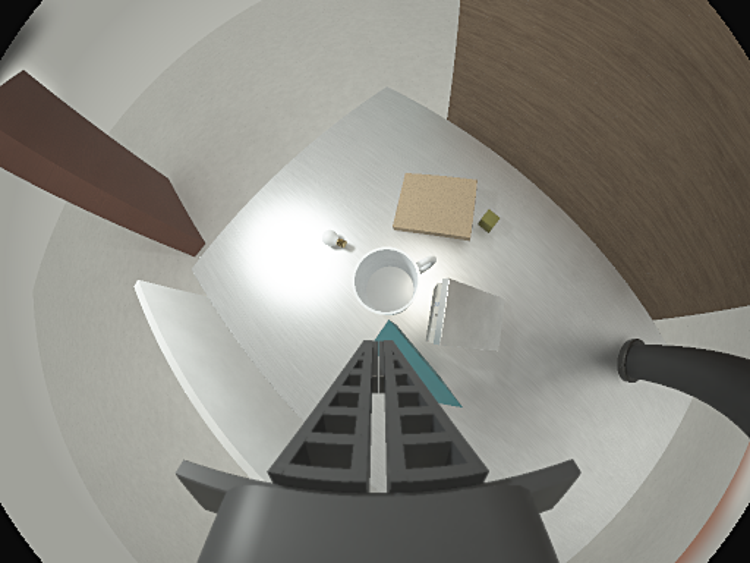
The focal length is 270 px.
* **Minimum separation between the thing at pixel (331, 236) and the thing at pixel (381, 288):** 6.3 centimeters
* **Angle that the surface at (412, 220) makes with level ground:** 11 degrees
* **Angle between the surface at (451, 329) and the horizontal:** 40 degrees
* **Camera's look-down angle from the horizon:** 77 degrees
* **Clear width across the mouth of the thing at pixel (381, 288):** 8.7 centimeters
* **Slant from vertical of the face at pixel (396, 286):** 90 degrees
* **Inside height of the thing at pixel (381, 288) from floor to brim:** 8.2 centimeters
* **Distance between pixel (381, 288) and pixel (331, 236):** 12.1 centimeters
